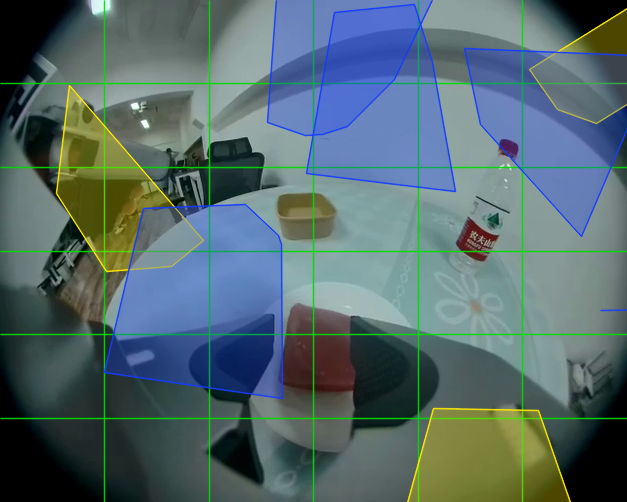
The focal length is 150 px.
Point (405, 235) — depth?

about 292 mm

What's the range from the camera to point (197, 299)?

about 157 mm

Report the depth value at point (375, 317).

about 140 mm

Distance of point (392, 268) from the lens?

about 211 mm

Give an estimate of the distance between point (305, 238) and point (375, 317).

about 179 mm

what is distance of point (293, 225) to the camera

about 250 mm

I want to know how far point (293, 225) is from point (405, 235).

about 238 mm

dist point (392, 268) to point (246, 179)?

about 1192 mm

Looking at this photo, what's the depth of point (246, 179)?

about 1040 mm

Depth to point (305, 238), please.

about 273 mm

